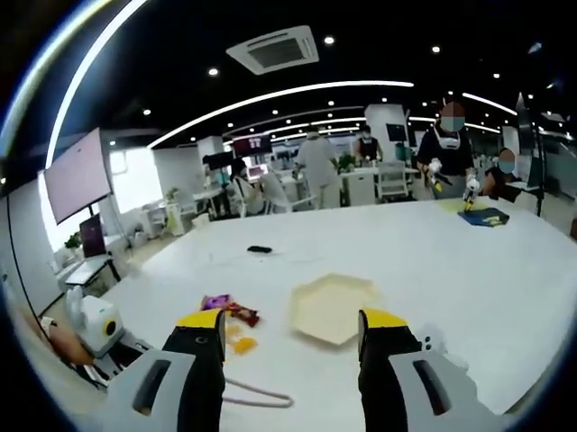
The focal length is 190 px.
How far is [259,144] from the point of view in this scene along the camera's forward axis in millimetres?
2874

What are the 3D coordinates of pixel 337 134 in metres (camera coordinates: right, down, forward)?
(1.325, -2.578, 5.008)

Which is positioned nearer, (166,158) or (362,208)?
(362,208)

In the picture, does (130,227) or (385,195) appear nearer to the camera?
(385,195)

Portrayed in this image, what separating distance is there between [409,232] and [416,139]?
5468 mm

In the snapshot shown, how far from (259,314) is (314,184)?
214.4cm

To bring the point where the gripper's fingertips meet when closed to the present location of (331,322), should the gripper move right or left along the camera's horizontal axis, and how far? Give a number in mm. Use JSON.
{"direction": "right", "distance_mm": 72}

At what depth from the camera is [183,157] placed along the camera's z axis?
539.8 cm

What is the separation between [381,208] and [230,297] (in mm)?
911

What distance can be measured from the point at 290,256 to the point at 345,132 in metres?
5.33

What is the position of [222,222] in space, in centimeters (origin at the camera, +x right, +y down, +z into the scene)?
(-49.1, -0.4, 128.7)

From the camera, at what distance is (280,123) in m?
5.12

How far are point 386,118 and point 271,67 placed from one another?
3.98 metres

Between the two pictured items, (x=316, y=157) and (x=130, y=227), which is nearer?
(x=316, y=157)

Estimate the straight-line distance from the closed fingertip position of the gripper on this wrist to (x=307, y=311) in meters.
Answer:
0.31

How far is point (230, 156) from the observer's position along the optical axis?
3.94 meters

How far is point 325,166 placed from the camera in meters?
2.33

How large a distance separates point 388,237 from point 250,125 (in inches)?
222.25

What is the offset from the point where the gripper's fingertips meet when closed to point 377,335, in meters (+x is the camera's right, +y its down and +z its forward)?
(0.029, -0.002, -0.055)

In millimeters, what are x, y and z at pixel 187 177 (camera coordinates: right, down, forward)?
(-3471, -1525, 5588)

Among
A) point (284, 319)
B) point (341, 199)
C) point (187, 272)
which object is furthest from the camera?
point (341, 199)

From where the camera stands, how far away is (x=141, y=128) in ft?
10.27

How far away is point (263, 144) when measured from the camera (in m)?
2.90

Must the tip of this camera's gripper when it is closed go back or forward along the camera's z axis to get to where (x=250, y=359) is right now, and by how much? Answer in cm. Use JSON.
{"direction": "forward", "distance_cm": 16.8}

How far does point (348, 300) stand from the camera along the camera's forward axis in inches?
16.26

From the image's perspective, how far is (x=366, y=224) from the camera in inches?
32.94

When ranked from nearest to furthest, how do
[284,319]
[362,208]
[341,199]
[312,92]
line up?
1. [284,319]
2. [362,208]
3. [341,199]
4. [312,92]
